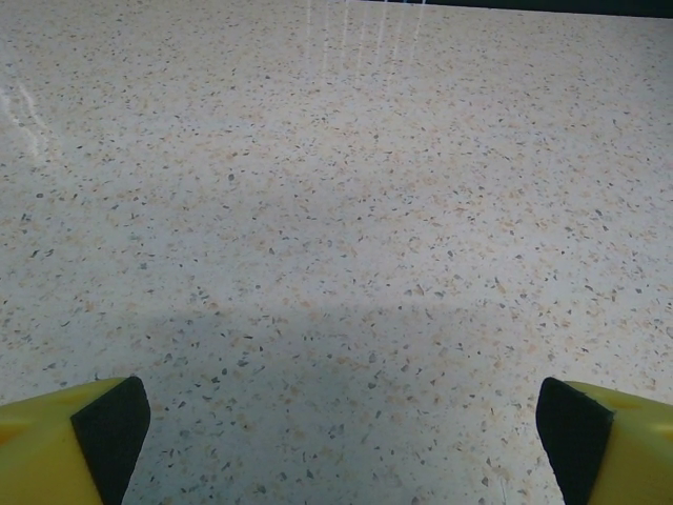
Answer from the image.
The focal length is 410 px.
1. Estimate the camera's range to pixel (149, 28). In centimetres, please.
32.7
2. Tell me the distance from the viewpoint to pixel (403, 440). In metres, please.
0.154
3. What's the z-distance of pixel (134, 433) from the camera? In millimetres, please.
89
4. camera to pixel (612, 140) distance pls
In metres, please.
0.277
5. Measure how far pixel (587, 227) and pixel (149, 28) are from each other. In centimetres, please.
35.0
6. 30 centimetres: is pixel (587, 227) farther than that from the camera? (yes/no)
no
